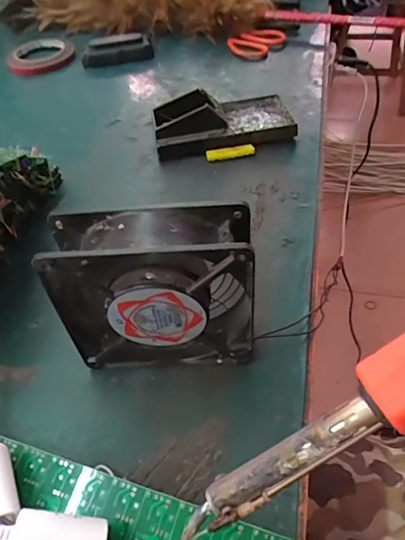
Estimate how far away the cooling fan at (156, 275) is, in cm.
28.2
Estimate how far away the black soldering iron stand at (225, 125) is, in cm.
49.1
